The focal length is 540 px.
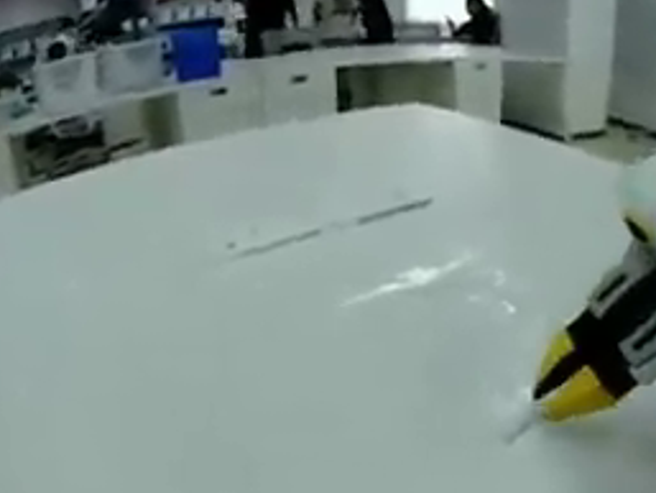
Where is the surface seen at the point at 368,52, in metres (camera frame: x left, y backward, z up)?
(-0.227, -3.269, 1.234)

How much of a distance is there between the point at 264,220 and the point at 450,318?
304 mm

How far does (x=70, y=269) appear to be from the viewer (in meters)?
0.60

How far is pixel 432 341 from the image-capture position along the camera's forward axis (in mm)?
415

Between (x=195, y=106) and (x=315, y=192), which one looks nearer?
(x=315, y=192)

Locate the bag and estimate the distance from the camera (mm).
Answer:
(417, 279), 509 mm

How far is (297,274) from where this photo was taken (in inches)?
20.92

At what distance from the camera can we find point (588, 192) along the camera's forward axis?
0.73 m

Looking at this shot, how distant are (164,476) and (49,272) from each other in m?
0.40

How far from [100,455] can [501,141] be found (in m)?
0.91

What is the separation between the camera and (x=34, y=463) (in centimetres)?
31.4

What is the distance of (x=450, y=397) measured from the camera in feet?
1.15

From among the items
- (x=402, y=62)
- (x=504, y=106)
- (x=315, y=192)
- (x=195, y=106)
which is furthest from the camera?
(x=504, y=106)

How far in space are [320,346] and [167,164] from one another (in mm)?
676

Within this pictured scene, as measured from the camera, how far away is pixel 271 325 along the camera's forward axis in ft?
1.48

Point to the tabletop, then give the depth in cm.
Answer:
(72, 397), 37.8 cm

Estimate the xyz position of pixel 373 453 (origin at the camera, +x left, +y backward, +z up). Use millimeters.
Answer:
(-27, -311, -125)

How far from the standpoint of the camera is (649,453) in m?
0.28

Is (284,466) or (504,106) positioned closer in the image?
(284,466)
